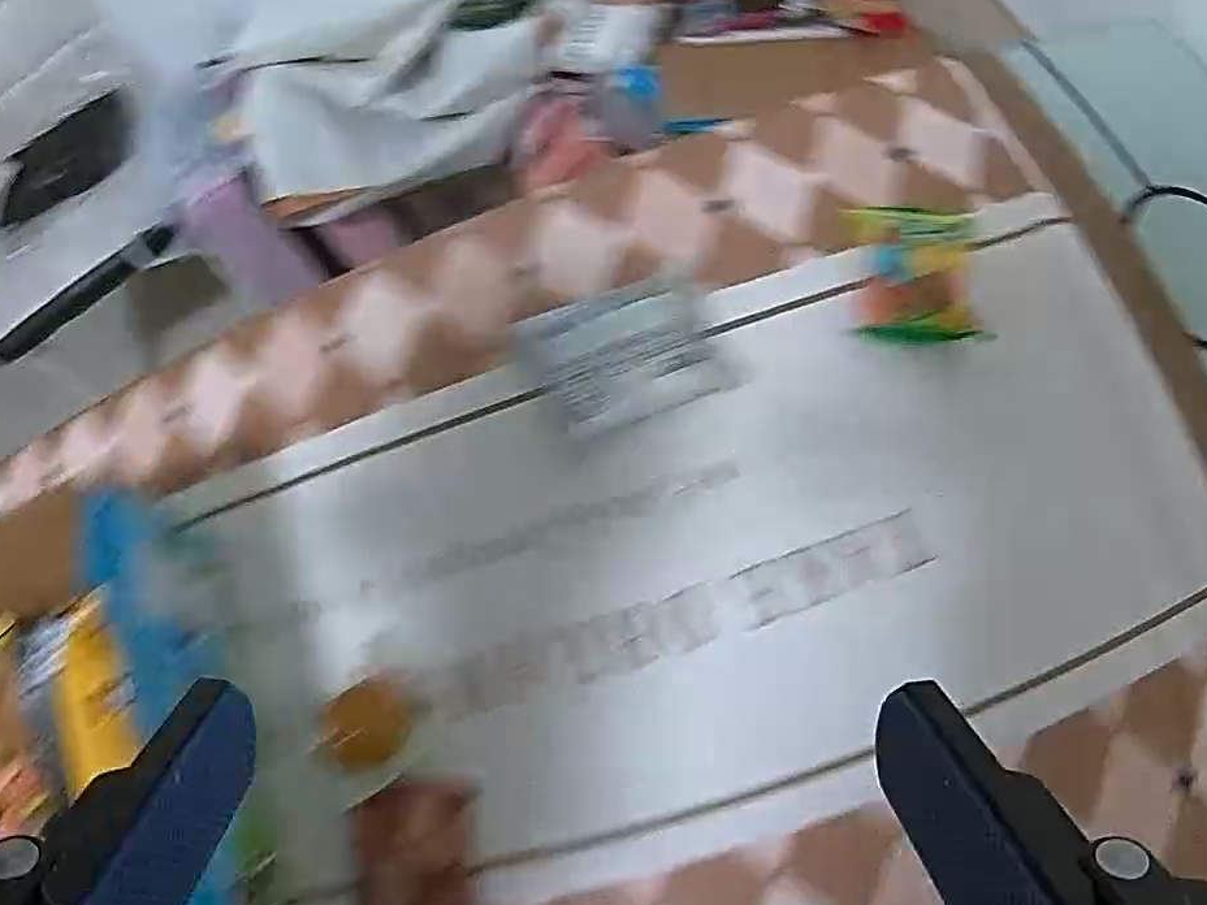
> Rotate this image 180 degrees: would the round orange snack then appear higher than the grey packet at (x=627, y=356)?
yes
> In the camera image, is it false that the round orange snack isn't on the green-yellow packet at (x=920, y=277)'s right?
no
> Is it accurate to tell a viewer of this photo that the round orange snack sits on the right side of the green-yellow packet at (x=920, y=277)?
no
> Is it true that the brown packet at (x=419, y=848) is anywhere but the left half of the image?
no
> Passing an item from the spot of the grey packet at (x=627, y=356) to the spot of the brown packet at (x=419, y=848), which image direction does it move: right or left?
left
